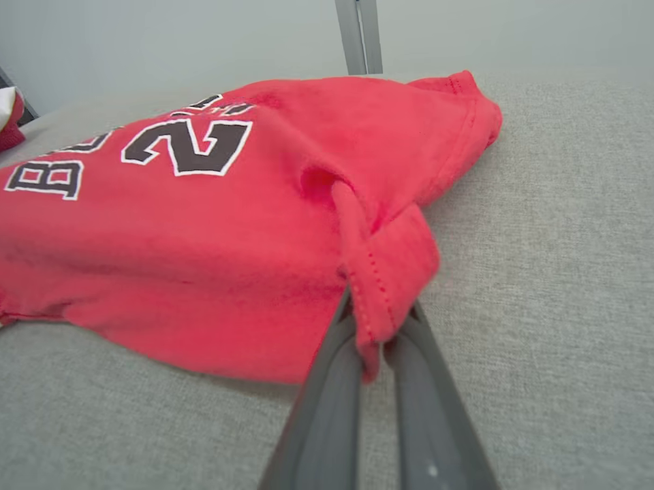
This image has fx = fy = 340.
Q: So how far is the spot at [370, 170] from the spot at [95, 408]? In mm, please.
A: ~166 millimetres
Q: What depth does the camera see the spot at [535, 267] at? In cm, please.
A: ~14.4 centimetres
